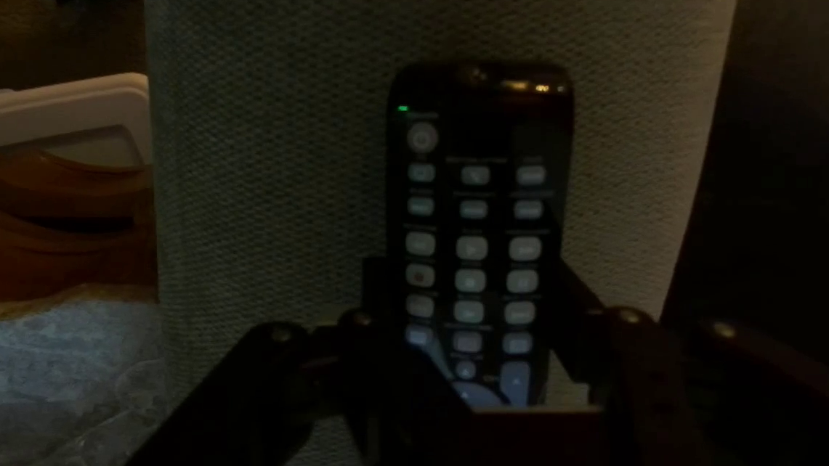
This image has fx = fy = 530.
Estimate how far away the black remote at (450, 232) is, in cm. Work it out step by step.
True size ≈ 4.9 cm
Endpoints: (386, 229), (561, 239)
Apparent size = √((561 − 386)² + (239 − 229)²) = 175 px
Depth = focal length × true size / apparent size = 530 × 4.9 / 175 = 14.8 cm
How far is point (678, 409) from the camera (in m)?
0.09
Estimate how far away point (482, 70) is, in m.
0.14
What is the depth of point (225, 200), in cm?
19.6
